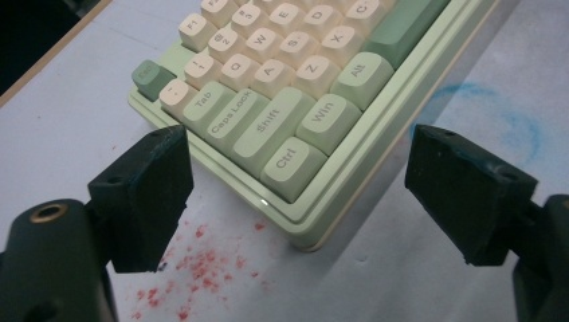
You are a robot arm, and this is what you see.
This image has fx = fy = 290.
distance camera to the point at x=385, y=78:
0.12 metres
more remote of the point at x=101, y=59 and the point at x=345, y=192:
the point at x=101, y=59
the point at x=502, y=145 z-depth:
0.11 metres
